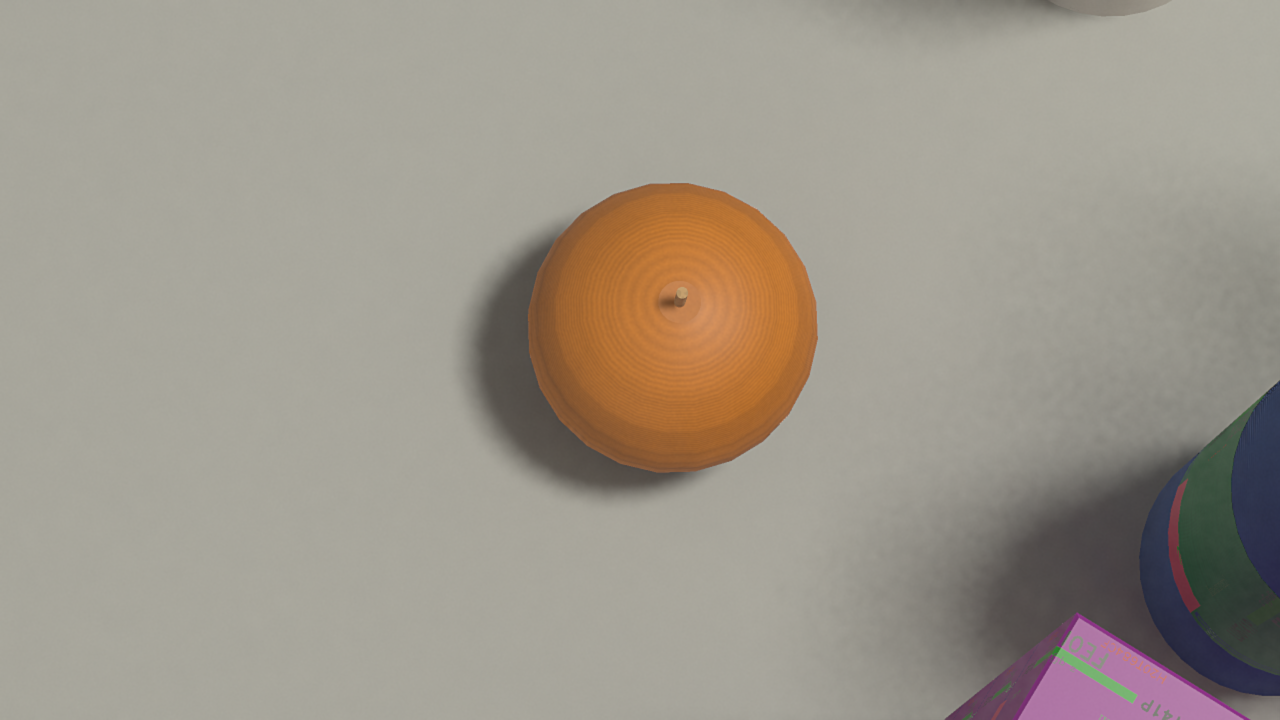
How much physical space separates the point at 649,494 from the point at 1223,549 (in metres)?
0.151

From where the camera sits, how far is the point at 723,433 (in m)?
0.916

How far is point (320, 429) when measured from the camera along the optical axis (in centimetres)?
95.7

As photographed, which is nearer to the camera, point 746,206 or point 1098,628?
point 1098,628

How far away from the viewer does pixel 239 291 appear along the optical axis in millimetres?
962

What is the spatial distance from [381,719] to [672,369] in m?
0.110

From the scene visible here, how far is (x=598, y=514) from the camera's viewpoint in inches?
37.67

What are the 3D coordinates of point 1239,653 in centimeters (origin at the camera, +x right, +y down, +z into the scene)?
(13.0, 6.4, 91.1)

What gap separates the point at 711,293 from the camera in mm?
907

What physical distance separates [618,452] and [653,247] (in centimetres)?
4.7

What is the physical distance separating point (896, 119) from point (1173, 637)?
13.6 centimetres

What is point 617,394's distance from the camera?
909 mm

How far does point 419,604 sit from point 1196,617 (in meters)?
0.175

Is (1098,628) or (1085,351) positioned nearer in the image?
(1098,628)

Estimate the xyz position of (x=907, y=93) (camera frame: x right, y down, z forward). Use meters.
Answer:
(0.062, -0.062, 0.978)

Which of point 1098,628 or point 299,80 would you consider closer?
point 1098,628

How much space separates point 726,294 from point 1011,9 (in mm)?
122

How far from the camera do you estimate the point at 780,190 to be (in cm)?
97.2

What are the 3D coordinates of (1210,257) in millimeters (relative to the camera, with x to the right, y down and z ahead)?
(132, -24, 974)

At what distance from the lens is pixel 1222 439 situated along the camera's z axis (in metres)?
0.881

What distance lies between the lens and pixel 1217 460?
0.872m
